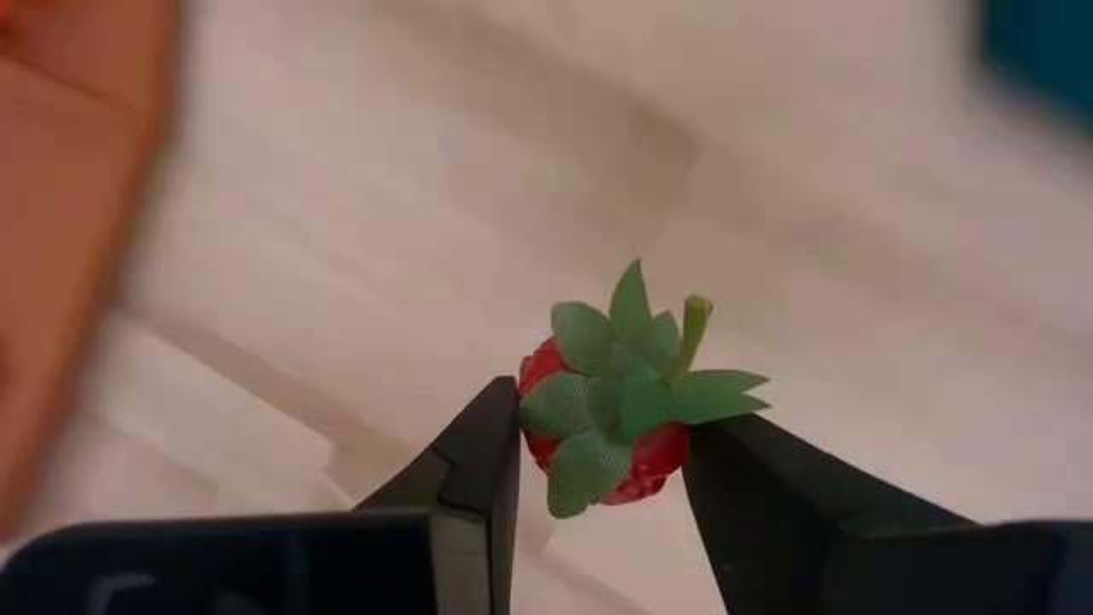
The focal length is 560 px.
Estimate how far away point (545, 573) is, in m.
0.19
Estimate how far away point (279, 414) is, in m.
0.19
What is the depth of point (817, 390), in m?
0.15
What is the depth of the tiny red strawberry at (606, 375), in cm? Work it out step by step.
Actual span ≈ 3.4 cm
Opposite edges: (555, 305), (675, 469)
Span in the image = √((675 − 555)² + (469 − 305)²) = 203 px
Depth = focal length × actual span ÷ span in the image = 560 × 3.4 ÷ 203 = 9.4 cm
